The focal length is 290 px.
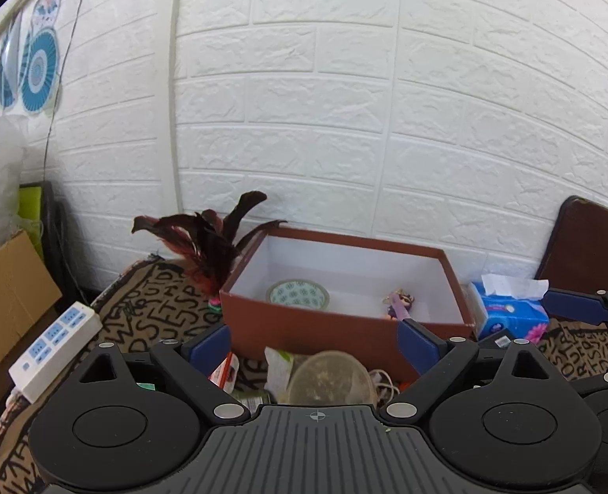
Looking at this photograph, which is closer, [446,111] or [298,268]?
[446,111]

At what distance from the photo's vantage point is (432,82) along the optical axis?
317 millimetres

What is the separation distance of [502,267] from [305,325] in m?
0.36

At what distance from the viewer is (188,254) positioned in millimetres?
386

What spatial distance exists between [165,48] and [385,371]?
54.7cm

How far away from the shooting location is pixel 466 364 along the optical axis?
0.244 feet

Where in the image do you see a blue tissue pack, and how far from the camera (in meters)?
(507, 315), 0.354 meters

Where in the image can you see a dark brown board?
(582, 247)

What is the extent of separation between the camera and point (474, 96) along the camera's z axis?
31.0 cm

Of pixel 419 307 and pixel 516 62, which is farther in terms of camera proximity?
pixel 419 307

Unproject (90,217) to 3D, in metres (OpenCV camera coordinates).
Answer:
(-0.491, -0.071, 0.542)

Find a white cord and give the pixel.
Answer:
[387,388]

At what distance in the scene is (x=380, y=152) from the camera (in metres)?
0.38

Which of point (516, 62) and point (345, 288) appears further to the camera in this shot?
point (345, 288)

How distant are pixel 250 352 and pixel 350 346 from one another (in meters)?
0.13

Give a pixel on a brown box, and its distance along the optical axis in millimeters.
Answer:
(335,333), 296 millimeters

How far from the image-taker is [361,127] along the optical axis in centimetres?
36.8

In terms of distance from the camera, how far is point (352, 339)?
295 mm

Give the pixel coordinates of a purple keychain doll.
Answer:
(406, 301)

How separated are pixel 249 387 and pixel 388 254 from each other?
11.17 inches

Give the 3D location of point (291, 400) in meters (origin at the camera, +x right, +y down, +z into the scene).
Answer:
(-0.013, 0.148, 0.257)

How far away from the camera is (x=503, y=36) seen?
252mm

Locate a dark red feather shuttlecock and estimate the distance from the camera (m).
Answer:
(209, 244), 0.369 m
